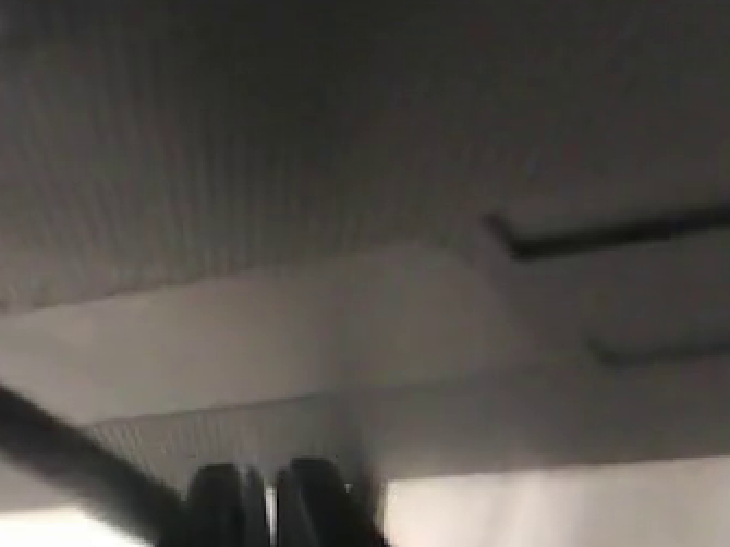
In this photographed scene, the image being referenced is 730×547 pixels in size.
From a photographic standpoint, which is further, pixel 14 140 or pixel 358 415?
pixel 358 415

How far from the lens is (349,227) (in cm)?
11.6

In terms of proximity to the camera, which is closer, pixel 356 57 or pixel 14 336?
pixel 356 57

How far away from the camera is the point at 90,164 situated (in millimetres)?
103

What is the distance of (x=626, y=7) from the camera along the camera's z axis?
8.3 cm

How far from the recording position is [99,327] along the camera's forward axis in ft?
0.471

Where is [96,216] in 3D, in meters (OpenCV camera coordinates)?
(-0.029, -0.006, 0.113)

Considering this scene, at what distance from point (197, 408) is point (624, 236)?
0.086 m

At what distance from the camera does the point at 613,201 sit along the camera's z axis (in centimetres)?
11.2

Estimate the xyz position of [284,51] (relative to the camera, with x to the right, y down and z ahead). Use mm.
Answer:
(-7, -18, 87)

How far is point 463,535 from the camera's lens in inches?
8.75

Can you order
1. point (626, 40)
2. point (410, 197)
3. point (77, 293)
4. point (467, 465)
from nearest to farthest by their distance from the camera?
point (626, 40) → point (410, 197) → point (77, 293) → point (467, 465)

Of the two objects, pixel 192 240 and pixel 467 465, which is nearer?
pixel 192 240

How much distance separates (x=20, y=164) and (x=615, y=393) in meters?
0.103

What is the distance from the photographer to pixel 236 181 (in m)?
0.107

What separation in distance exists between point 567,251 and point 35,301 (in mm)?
66

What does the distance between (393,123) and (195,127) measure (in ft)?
0.059

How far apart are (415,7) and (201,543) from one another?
49 mm

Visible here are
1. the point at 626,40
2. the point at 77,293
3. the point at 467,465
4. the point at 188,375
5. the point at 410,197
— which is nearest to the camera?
the point at 626,40

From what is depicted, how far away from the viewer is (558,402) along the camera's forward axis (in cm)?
17.6

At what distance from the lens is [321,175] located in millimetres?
105

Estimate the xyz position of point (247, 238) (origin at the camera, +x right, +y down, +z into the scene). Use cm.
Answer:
(-1.3, -0.4, 11.9)
